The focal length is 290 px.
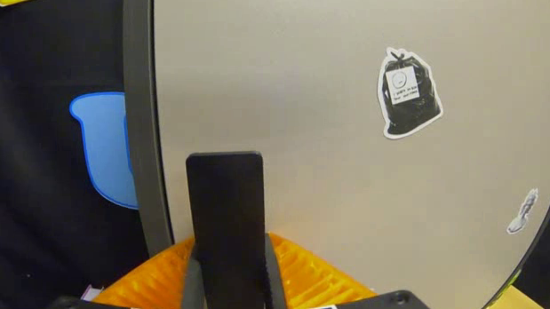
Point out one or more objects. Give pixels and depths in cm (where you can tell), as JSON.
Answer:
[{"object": "black booth wall", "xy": [32, 138], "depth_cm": 52.8}, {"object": "door", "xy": [334, 48]}]

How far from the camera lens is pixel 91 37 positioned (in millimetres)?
509

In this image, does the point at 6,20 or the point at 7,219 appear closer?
the point at 6,20

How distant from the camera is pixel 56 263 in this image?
0.612m

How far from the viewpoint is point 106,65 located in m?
0.536

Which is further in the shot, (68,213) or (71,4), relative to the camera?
(68,213)

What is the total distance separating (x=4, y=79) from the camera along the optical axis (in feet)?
1.535

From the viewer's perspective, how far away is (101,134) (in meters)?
0.535

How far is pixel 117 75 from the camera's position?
0.548 m

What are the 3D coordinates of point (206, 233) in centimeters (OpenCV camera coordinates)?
(-2.7, 3.9, 11.7)

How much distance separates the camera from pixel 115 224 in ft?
2.059

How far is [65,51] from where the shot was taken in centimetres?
50.1

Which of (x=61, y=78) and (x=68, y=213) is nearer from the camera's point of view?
(x=61, y=78)

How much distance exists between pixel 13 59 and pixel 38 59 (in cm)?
8.5

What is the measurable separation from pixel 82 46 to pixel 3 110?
0.977 feet

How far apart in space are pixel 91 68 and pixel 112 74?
0.057 m

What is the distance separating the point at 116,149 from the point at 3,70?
41.3cm

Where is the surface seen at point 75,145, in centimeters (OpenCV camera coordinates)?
(-45.6, -0.9, 56.2)
